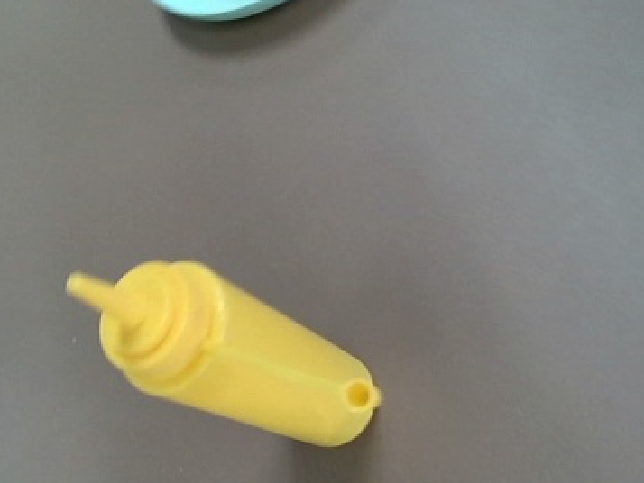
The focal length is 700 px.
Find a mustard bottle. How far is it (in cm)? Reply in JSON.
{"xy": [239, 359], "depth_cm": 23.5}
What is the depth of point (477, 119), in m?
0.362
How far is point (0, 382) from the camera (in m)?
0.478
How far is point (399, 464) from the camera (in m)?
0.323
